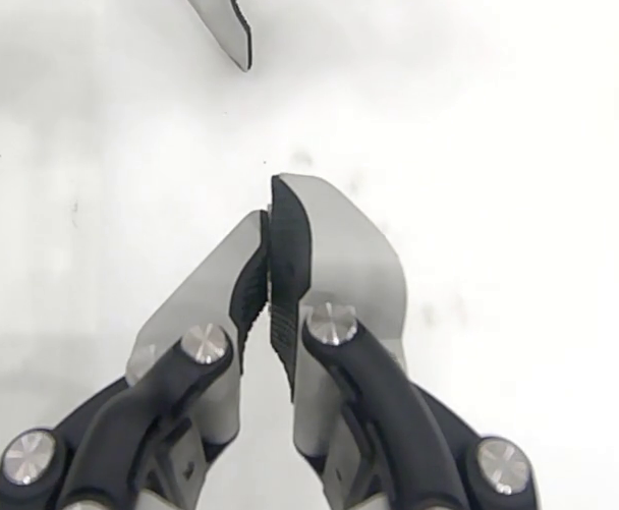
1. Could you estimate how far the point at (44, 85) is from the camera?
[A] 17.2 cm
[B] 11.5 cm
A
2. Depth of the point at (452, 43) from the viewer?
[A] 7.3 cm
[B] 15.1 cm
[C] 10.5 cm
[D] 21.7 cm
D
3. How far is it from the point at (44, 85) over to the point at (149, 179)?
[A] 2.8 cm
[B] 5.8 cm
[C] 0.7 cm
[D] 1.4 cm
B
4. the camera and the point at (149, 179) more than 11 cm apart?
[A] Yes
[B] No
A
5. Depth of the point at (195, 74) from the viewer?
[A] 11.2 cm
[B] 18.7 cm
B
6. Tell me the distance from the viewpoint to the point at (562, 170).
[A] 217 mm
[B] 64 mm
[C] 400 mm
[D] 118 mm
A
